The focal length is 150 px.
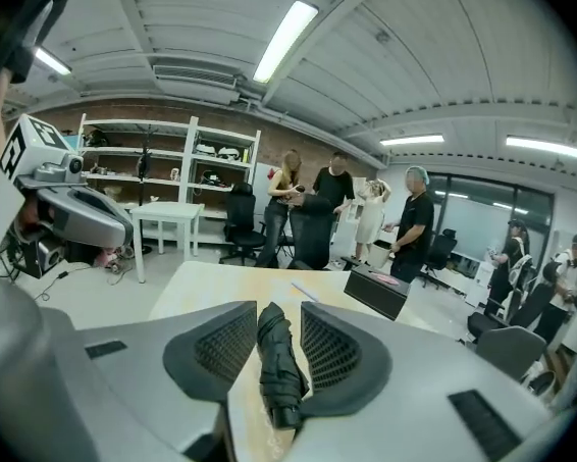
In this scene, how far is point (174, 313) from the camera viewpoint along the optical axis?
279mm

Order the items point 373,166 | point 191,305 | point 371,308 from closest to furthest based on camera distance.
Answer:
point 191,305, point 371,308, point 373,166

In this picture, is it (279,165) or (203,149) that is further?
(279,165)

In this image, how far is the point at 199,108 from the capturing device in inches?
82.75

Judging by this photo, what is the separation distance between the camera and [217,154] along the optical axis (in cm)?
222.2

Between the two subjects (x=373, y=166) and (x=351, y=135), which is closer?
(x=351, y=135)

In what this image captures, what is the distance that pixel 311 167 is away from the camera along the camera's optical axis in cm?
341.3

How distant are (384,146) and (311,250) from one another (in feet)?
12.376

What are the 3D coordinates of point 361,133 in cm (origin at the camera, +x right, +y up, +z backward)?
(154.5, 202.4, -271.3)

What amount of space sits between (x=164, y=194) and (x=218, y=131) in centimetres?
152.5

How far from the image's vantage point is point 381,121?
2229 millimetres

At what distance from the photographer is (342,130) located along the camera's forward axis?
314.1 centimetres

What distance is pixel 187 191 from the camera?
1975 millimetres

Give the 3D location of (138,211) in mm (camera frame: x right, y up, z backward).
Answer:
(-1351, 166, -1019)

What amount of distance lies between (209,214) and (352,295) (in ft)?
7.562

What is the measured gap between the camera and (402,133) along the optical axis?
2.447 metres

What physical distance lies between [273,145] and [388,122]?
2261 millimetres
